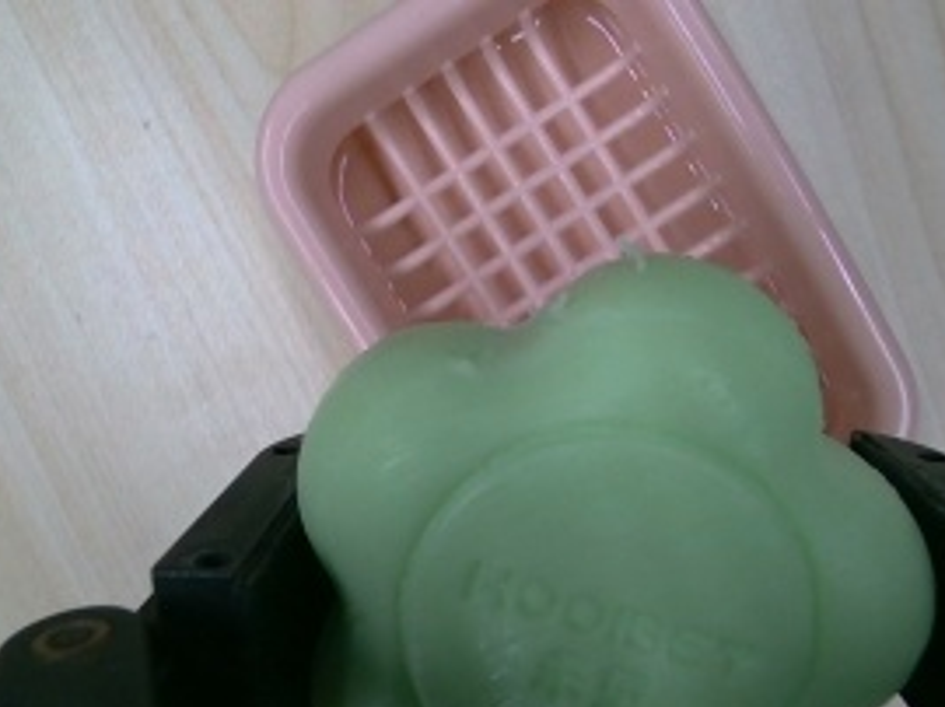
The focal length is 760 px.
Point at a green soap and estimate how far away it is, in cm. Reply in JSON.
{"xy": [628, 565], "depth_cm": 6.5}
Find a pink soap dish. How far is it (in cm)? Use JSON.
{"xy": [509, 134], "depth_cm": 15.7}
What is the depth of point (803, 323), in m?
0.15
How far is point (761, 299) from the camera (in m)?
0.07
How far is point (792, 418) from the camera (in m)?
0.07
